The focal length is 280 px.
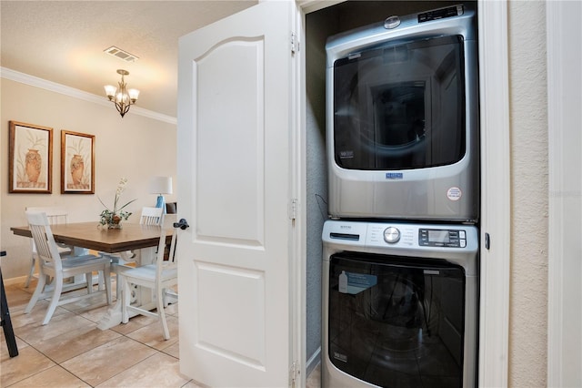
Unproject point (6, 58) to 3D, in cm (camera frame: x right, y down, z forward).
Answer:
(-314, -149, 306)

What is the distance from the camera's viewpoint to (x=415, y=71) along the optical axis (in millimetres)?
1238

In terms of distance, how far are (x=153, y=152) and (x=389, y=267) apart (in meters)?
5.12

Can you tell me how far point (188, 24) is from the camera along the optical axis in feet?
8.14

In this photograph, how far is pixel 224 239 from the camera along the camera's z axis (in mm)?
1513

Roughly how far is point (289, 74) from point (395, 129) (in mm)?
568

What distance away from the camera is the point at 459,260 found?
1.11 meters

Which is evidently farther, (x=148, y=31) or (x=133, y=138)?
(x=133, y=138)

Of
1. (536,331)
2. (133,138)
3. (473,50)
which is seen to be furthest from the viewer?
(133,138)

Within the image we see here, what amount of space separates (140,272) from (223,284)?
4.30ft

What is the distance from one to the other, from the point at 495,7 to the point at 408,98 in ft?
1.36

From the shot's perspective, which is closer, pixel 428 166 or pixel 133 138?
pixel 428 166

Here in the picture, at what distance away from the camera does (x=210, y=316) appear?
5.13ft

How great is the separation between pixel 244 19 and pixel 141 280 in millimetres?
2101

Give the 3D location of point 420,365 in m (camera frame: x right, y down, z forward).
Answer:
(0.56, 0.74, 1.20)

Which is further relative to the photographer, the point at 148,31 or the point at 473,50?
the point at 148,31

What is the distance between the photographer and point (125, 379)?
1692mm

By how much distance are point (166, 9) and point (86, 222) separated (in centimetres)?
306

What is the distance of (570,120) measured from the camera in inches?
28.0

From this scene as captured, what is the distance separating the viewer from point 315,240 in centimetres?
179

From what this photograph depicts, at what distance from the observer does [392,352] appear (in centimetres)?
126

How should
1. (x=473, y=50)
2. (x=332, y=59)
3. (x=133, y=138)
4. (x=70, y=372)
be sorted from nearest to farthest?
1. (x=473, y=50)
2. (x=332, y=59)
3. (x=70, y=372)
4. (x=133, y=138)

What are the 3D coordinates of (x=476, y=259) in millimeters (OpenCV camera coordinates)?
(736, 257, 1097)
